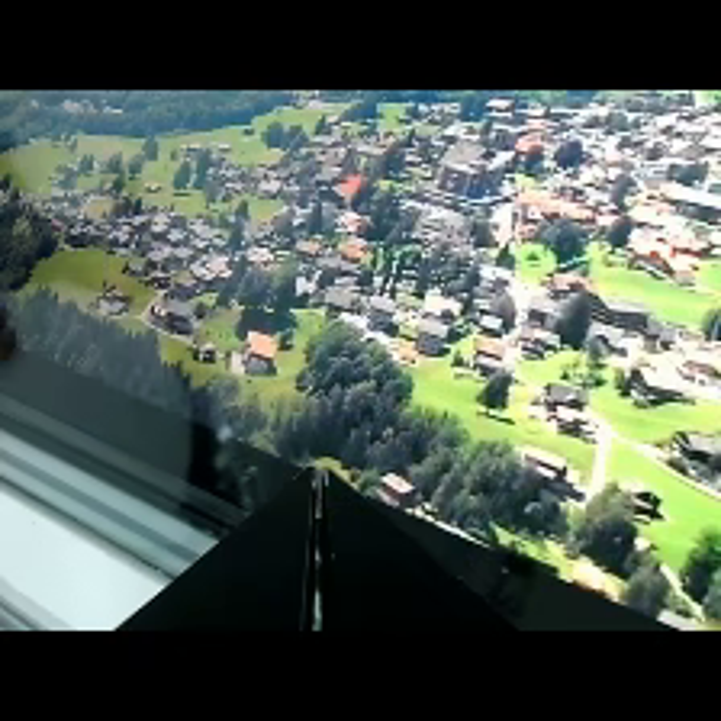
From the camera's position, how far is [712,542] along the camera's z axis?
34.8 centimetres

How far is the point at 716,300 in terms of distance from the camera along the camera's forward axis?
357 millimetres

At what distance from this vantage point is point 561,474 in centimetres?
38.5

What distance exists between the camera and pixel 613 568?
36.7 centimetres
